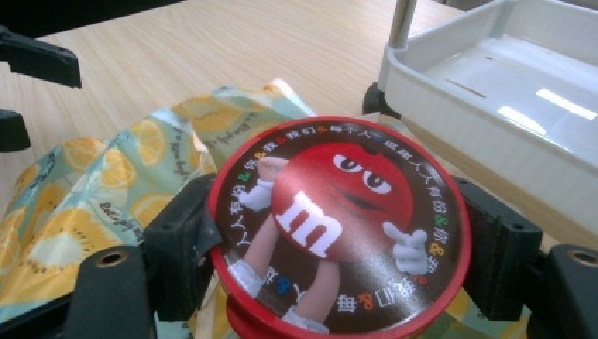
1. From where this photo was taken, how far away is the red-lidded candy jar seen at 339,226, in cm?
It's about 7 centimetres away.
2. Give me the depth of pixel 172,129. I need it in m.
Approximately 0.20 metres.
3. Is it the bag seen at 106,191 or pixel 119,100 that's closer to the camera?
It looks like the bag seen at 106,191 is nearer.
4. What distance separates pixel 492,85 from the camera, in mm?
About 258 millimetres.
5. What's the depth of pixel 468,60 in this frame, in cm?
Close to 28 centimetres.
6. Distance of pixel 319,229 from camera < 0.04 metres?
no
